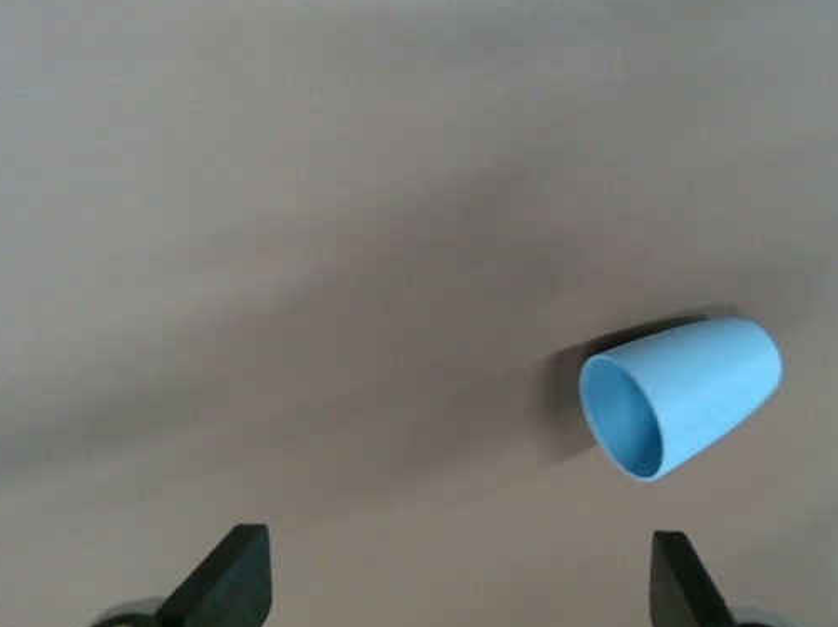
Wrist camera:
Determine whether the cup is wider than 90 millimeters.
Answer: No.
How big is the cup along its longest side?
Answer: 122 millimeters.
